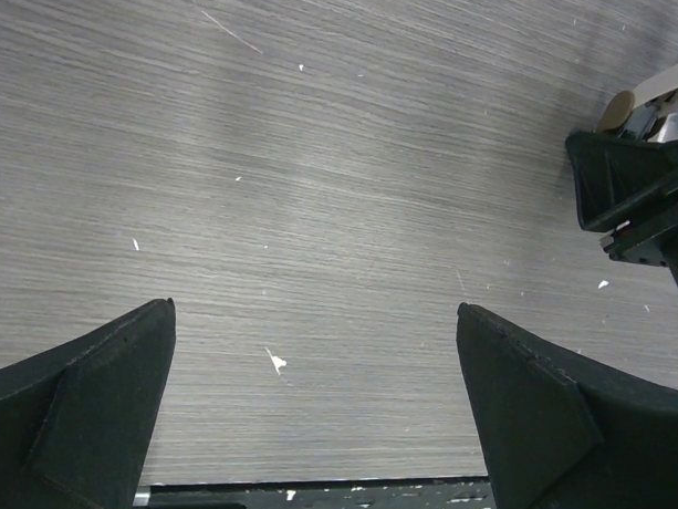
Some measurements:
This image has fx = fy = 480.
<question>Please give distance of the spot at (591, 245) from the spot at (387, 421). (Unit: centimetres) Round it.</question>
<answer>21</answer>
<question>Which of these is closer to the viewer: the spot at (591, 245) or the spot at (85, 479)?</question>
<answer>spot at (85, 479)</answer>
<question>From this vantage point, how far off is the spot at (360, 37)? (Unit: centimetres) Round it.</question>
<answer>28</answer>
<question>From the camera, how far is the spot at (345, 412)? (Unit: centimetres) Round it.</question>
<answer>36</answer>
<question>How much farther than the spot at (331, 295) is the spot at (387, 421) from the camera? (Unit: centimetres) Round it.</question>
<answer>5</answer>
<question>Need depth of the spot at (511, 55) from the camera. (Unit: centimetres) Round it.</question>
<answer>31</answer>
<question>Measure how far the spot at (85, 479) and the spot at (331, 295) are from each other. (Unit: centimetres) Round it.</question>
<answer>24</answer>
